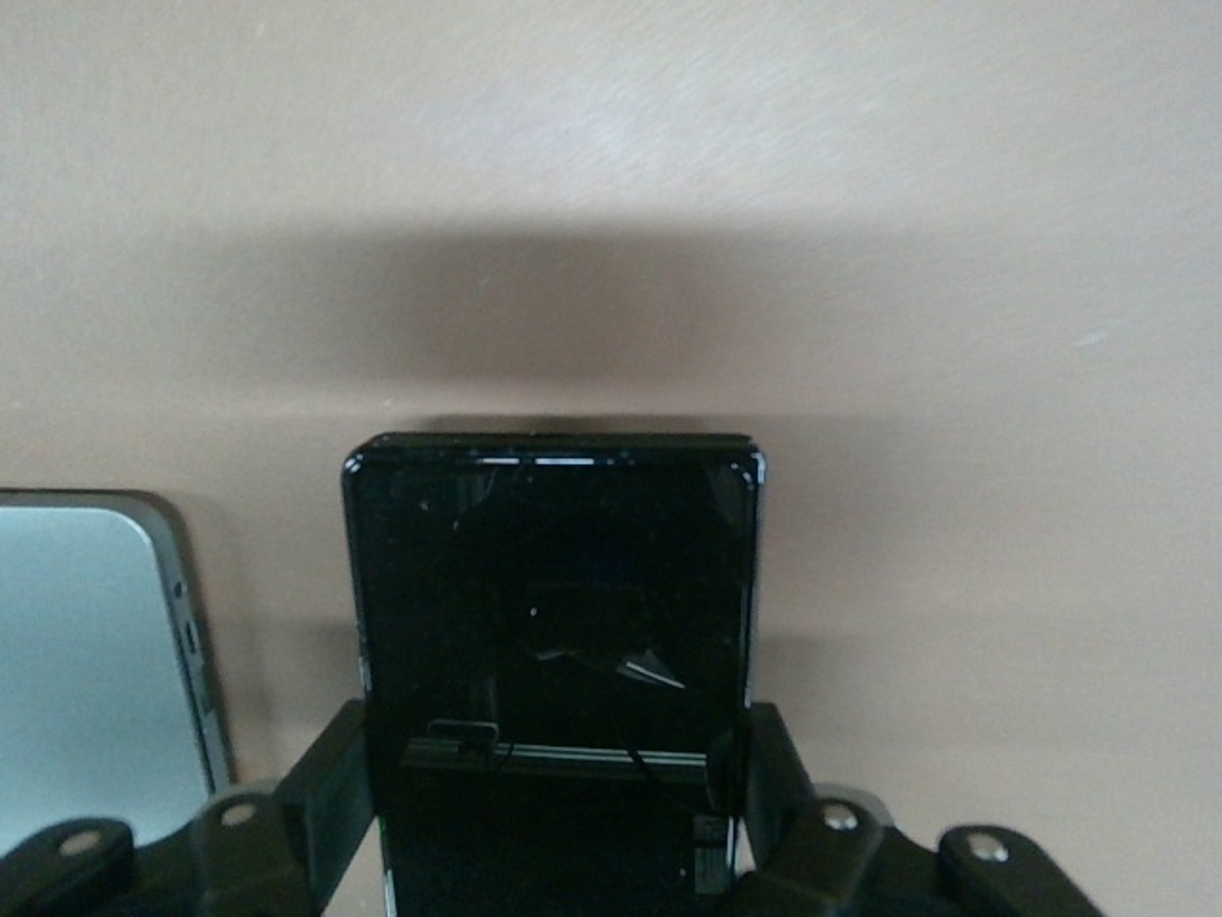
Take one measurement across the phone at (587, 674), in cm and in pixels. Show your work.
Actual size ≈ 7.0 cm
Edges: (363, 674), (749, 674)
Apparent size = 749 - 363 = 386 px
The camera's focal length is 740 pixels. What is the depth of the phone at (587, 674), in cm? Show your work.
Distance = focal length × actual size / apparent size = 740 × 7.0 / 386 = 13.4 cm
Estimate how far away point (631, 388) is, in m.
0.149
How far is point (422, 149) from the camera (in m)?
0.136
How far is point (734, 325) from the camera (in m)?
0.145
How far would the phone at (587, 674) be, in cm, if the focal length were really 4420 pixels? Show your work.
Distance = focal length × actual size / apparent size = 4420 × 7.0 / 386 = 80.2 cm
